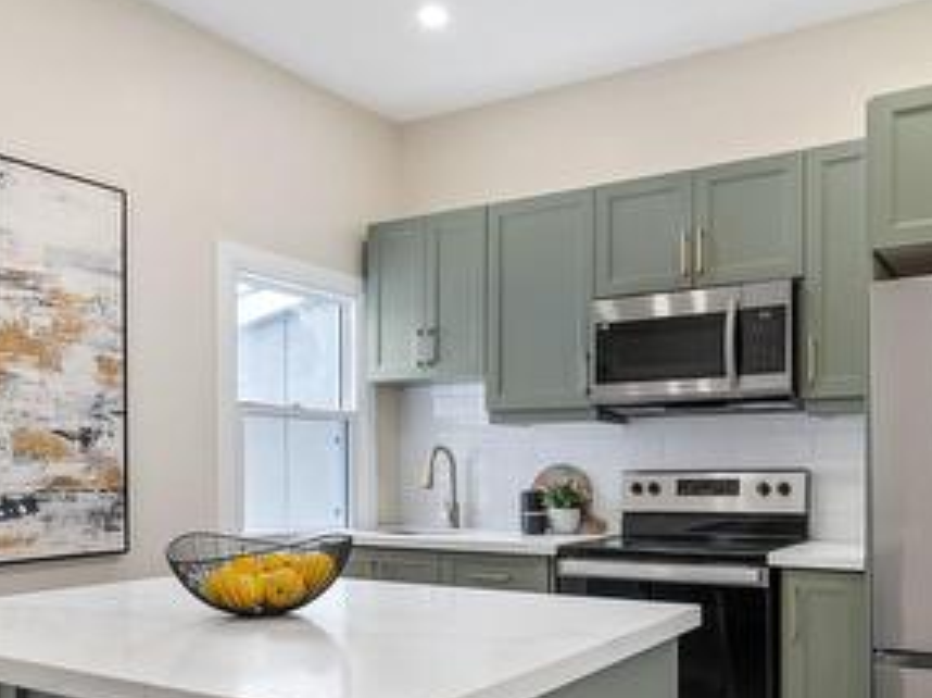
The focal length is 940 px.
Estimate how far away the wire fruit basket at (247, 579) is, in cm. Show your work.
Edges: (166, 561), (348, 563)
Real size ≈ 34.9 cm
Size in the image = sqrt((348 - 166)^2 + (563 - 561)^2) = 182 px
Depth = focal length * real size / size in the image = 940 * 34.9 / 182 = 180.3 cm
